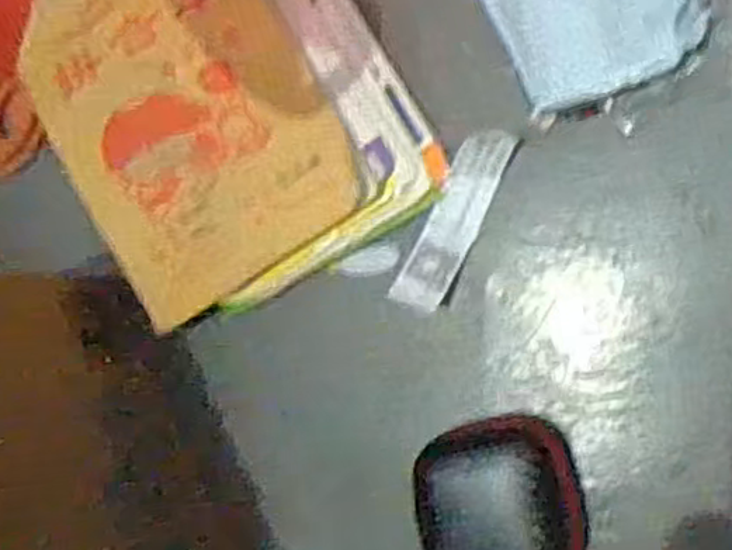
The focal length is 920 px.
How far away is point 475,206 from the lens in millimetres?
438

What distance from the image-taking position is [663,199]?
0.415 m

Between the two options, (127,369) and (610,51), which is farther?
(127,369)

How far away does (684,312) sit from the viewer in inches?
16.38

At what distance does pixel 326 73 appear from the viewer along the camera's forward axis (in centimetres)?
45.6

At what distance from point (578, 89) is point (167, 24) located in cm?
20.6

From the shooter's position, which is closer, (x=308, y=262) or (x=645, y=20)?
(x=645, y=20)

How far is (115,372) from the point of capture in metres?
0.449

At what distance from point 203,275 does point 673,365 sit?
0.755 ft

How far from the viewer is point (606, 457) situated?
42.6 centimetres

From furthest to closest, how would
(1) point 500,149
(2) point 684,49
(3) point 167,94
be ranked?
(3) point 167,94 > (1) point 500,149 > (2) point 684,49

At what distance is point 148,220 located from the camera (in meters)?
0.472

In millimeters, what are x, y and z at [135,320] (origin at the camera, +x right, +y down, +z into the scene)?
(-109, 21, 479)

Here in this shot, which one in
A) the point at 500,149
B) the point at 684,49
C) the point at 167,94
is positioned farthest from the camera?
the point at 167,94

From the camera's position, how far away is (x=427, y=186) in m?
0.446

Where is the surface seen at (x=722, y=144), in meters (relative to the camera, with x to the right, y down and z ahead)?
(0.163, -0.060, 0.400)

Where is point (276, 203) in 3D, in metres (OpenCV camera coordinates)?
(-0.042, -0.035, 0.459)

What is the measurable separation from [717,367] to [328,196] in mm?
201

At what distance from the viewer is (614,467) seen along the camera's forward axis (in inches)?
16.73

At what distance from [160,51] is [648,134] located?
24.3 cm

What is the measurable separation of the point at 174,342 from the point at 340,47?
0.165 meters

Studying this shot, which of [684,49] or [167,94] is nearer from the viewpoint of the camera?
[684,49]

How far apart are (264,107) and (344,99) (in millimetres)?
39
